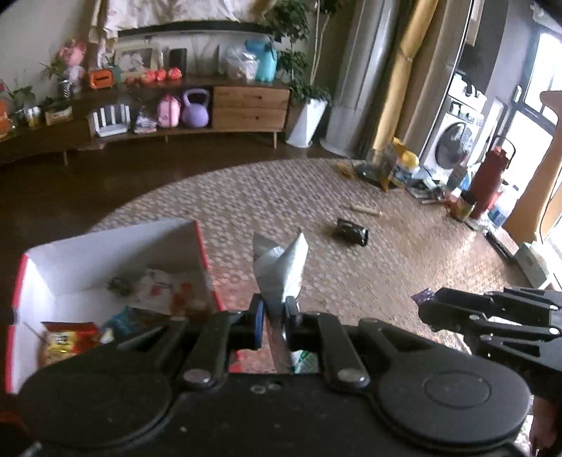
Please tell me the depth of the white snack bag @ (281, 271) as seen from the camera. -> 14.2 cm
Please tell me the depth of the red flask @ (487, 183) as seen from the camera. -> 62.6 cm
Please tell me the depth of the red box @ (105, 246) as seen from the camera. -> 31.1 cm
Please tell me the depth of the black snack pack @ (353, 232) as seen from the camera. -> 51.0 cm
